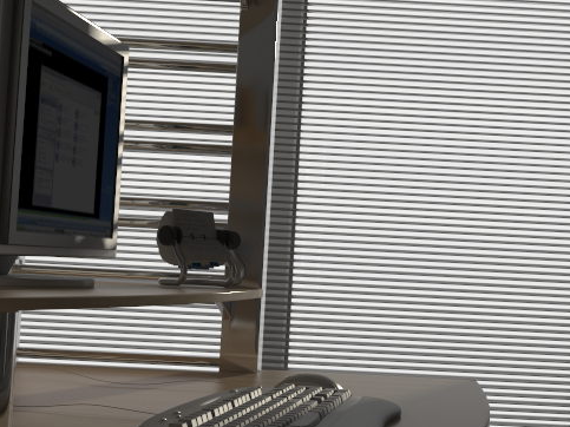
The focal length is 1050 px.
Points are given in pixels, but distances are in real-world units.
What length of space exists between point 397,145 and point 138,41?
1.14m

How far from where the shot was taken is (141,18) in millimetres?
3096

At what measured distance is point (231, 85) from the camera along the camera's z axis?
294 cm

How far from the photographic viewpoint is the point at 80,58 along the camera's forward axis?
163 cm

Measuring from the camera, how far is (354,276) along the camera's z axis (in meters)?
2.89

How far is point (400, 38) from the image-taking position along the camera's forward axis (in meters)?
2.93

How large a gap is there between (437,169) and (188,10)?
0.83 meters

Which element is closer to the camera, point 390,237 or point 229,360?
point 229,360

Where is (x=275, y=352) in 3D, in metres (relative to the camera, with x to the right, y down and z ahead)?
(-0.02, 0.38, 2.91)

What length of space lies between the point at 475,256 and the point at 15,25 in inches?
67.8

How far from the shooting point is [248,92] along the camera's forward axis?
6.57ft

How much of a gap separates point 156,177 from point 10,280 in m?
1.58

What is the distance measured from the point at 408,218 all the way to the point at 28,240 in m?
1.69

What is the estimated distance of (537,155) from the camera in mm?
2977

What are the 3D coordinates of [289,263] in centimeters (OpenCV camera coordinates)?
(1, 14, 302)

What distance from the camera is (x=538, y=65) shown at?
287 cm

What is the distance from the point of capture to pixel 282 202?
2910mm

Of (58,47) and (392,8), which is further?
(392,8)

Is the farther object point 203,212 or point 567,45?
point 567,45

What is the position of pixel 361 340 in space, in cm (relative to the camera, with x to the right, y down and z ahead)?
(22, 36, 300)

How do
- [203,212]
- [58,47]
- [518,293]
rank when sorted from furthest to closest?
[518,293], [203,212], [58,47]

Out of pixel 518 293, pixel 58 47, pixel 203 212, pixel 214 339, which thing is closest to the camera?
pixel 58 47

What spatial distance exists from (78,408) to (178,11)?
5.76 feet
